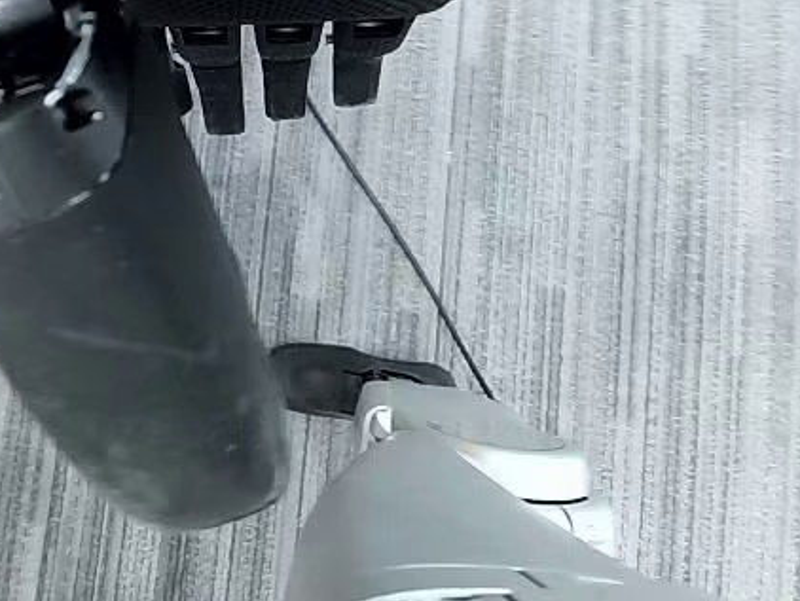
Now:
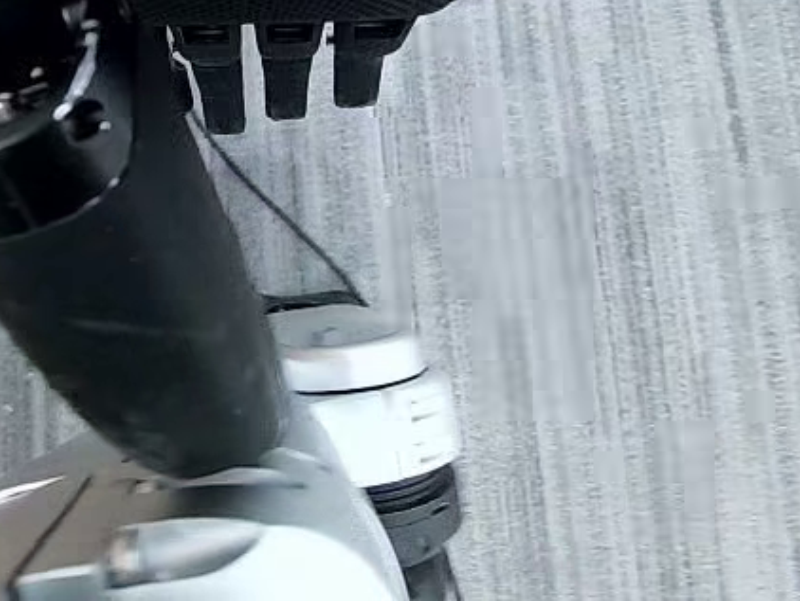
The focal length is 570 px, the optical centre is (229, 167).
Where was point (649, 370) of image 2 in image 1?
[685, 364]
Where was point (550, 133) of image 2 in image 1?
[626, 115]
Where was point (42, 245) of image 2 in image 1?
on the gripper
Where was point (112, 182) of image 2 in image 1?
on the gripper
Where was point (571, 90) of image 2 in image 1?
[654, 76]
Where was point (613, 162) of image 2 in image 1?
[684, 154]
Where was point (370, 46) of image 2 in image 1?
on the gripper
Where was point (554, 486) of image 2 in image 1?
hidden
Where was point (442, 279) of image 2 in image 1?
[491, 242]
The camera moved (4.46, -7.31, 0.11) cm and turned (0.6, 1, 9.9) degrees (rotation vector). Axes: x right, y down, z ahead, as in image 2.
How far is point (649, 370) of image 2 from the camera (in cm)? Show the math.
Match in image 1: (685, 364)
Lens distortion: small
Without the rotation = (685, 364) rotated by (-0.6, -1, -9.9) degrees = (697, 288)
Shift in y = 288 − 370 = -82 px
Pixels from centre = 288 − 167 = 121 px
Depth = (focal length × move down − pixels from centre × move ahead) ÷ shift = (570 × (-7.31) − 121 × 0.11) ÷ (-82) = (-4166.7 − 13.31) ÷ (-82) = -4180.01 ÷ (-82) = 51.0 cm
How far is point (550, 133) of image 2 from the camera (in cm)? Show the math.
Match in image 1: (626, 115)
Lens distortion: small
Without the rotation = (626, 115) rotated by (-0.6, -1, -9.9) degrees = (597, 56)
Shift in y = 56 − 133 = -77 px
Pixels from centre = 56 − 167 = -111 px
Depth = (focal length × move down − pixels from centre × move ahead) ÷ shift = (570 × (-7.31) − (-111) × 0.11) ÷ (-77) = (-4166.7 − (-12.21)) ÷ (-77) = -4154.49 ÷ (-77) = 54.0 cm
